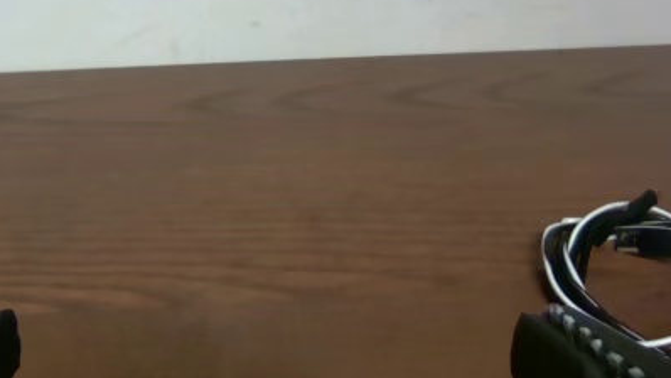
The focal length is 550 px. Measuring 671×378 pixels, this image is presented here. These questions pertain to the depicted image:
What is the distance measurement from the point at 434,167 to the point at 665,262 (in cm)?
16.1

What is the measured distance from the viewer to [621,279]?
0.36 meters

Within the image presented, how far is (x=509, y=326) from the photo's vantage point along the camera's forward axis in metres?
0.32

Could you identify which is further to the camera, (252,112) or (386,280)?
(252,112)

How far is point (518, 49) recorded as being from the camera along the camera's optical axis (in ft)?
2.14

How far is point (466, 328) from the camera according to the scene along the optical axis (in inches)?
12.54

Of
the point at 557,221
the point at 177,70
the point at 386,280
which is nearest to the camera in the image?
the point at 386,280

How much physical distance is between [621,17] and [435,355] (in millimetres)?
527

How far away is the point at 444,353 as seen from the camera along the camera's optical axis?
0.30 meters

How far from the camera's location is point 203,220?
37.9 centimetres

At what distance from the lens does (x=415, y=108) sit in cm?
52.6

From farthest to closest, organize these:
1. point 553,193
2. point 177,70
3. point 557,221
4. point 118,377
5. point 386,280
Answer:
point 177,70 → point 553,193 → point 557,221 → point 386,280 → point 118,377

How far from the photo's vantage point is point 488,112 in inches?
20.70

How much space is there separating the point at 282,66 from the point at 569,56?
12.84 inches

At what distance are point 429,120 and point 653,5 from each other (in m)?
0.34

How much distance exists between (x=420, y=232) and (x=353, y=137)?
12.7 centimetres

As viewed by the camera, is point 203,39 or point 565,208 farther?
point 203,39

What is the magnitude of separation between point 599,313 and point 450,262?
8.4 centimetres

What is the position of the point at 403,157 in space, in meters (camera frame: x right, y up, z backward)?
(0.054, 0.026, -0.456)

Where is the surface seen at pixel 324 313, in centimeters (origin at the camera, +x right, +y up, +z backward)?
(-0.7, -7.0, -32.0)

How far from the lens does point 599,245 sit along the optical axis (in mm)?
378

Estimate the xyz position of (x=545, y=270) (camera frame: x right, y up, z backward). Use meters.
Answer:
(0.119, -0.046, -0.336)
